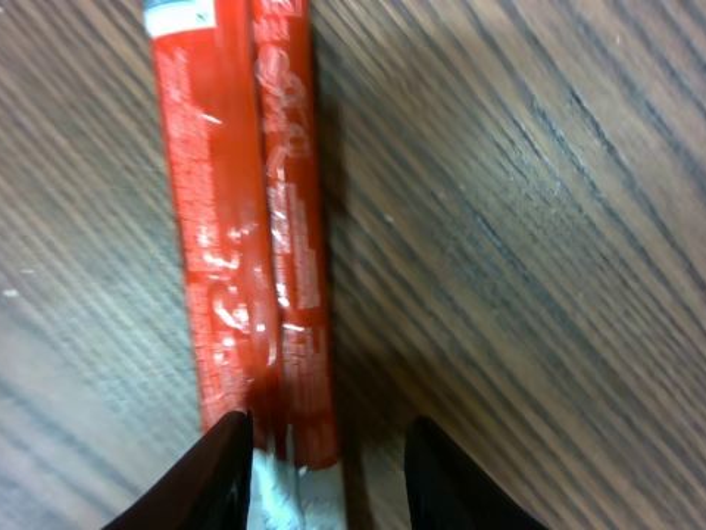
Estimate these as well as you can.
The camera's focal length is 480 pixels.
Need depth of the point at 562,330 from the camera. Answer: Approximately 9.7 cm.
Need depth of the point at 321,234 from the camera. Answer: Approximately 9.5 cm.
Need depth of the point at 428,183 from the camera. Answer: Approximately 9.3 cm.
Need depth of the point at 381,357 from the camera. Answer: Approximately 10.1 cm.
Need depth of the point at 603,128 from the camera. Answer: Approximately 8.9 cm.
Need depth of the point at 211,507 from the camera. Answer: Approximately 6.7 cm.
